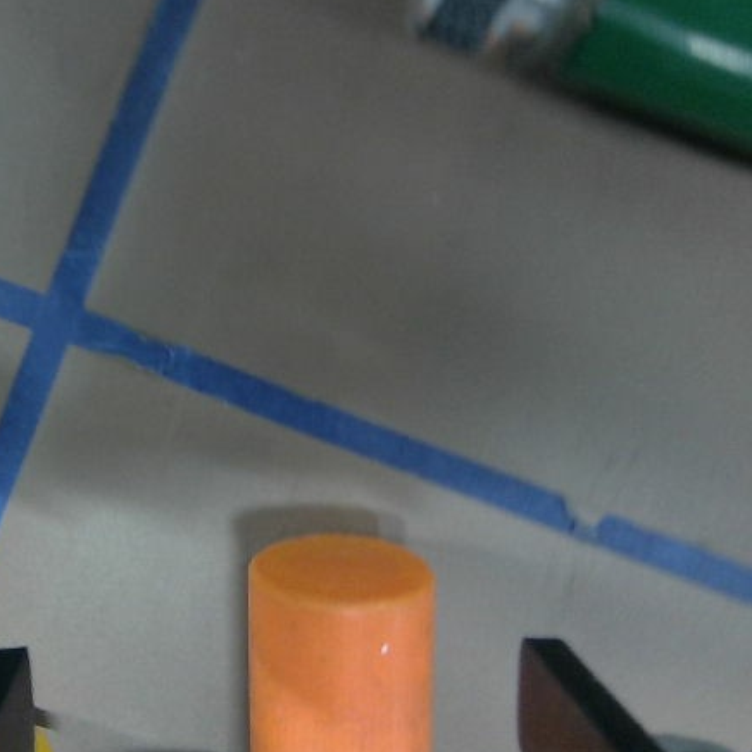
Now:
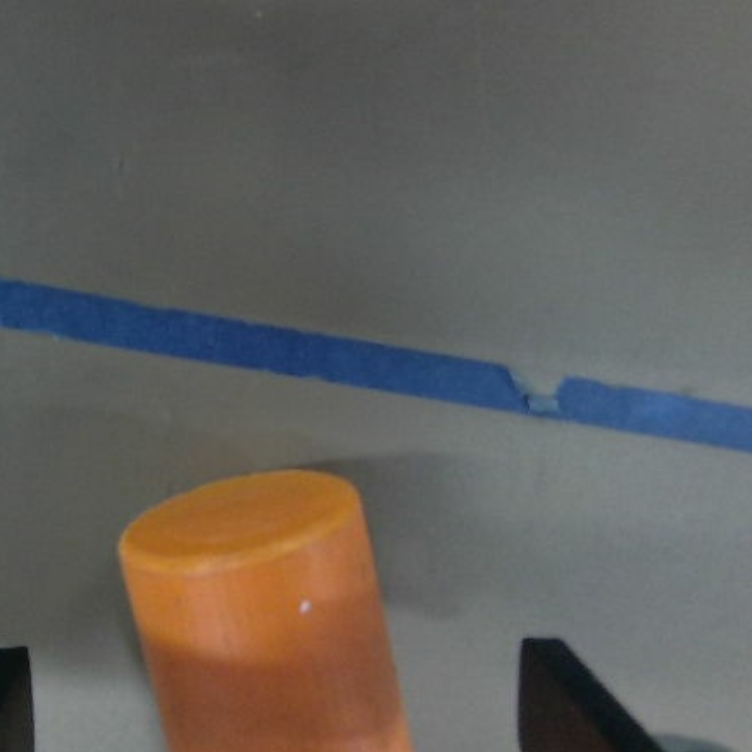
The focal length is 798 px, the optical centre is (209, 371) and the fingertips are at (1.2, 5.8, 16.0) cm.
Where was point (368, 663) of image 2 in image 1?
[419, 698]
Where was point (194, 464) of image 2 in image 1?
[306, 516]
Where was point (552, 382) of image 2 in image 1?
[597, 515]
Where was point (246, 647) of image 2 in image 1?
[335, 667]
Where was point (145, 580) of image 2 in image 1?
[266, 597]
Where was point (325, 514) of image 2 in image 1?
[409, 586]
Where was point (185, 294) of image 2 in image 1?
[329, 393]
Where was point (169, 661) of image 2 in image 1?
[271, 657]
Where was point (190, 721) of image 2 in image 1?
[280, 709]
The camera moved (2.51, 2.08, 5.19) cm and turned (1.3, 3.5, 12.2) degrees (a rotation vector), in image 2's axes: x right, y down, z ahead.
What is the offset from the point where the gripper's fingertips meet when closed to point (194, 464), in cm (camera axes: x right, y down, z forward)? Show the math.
In image 1: (306, 516)
Lens distortion: small
With the camera's turn undone = (306, 516) rotated by (-1.3, -3.5, -12.2) degrees = (288, 515)
Disparity in x = 288 − 194 = 94 px
Pixels from centre = 288 − 209 = 79 px
Depth = (focal length × move right − pixels from centre × move ahead) ÷ disparity = (798 × 2.51 − 79 × 5.19) ÷ 94 = (2002.98 − 410.01) ÷ 94 = 1592.97 ÷ 94 = 16.9 cm
Right of the camera = (x − centre x) × depth ÷ focal length = (194 − 209) × 16.9 ÷ 798 = -0.3 cm
Down from the camera = (y − centre y) × depth ÷ focal length = (464 − 371) × 16.9 ÷ 798 = 2.0 cm
From the fingertips = (right, down, depth) − fingertips = (-0.3, 2.0, 16.9) − (1.2, 5.8, 16.0) = (-1.5, -3.8, 0.9) cm
If I closed now, would that point be between the fingertips? no
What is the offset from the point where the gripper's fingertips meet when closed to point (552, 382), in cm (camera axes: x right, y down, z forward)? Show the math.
In image 1: (597, 515)
Lens distortion: small
With the camera's turn undone = (597, 515) rotated by (-1.3, -3.5, -12.2) degrees = (563, 451)
Disparity in y = 451 − 382 = 69 px
Pixels from centre = 451 − 371 = 80 px
Depth = (focal length × move down − pixels from centre × move ahead) ÷ disparity = (798 × 2.08 − 80 × 5.19) ÷ 69 = (1659.84 − 415.2) ÷ 69 = 1244.64 ÷ 69 = 18.0 cm
Right of the camera = (x − centre x) × depth ÷ focal length = (552 − 209) × 18.0 ÷ 798 = 7.7 cm
Down from the camera = (y − centre y) × depth ÷ focal length = (382 − 371) × 18.0 ÷ 798 = 0.2 cm
From the fingertips = (right, down, depth) − fingertips = (7.7, 0.2, 18.0) − (1.2, 5.8, 16.0) = (6.5, -5.6, 2.0) cm
If I closed now, would that point be between the fingertips? no
